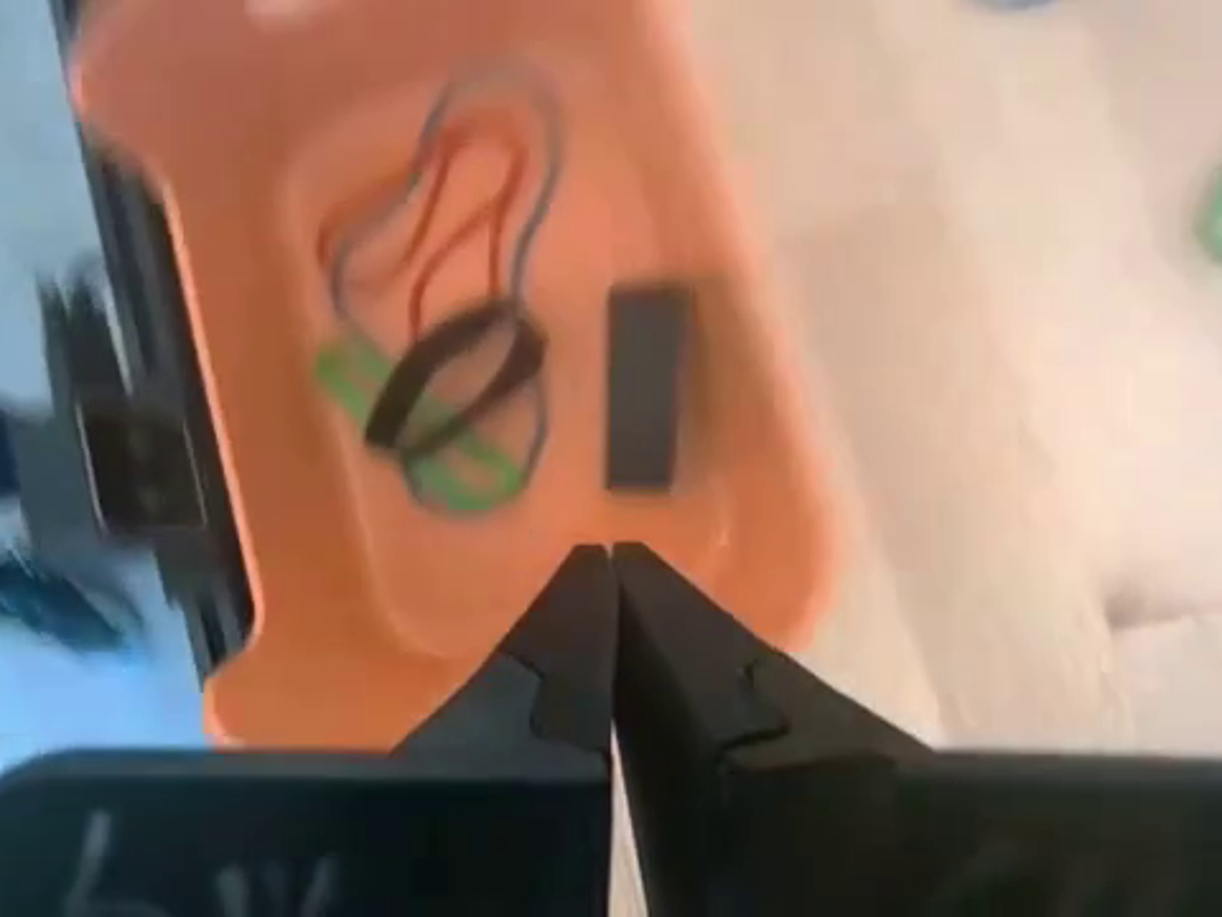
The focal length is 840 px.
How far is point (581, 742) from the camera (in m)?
0.060
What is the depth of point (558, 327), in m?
0.249
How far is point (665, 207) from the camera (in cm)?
24.5
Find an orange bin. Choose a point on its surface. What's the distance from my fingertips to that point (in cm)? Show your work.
Where the fingertips would meet: pixel (606, 603), depth ≈ 10.9 cm
Orange bin: pixel (278, 105), depth ≈ 24.9 cm
Forward = object depth - fingertip depth = 24.9 - 10.9 = 14.0 cm
Right of the fingertips ≈ -8.5 cm
Down from the fingertips ≈ -12.5 cm
Straight-line distance = √(forward² + right² + down²) = √(14.0² + (-8.5)² + (-12.5)²) = 20.6 cm
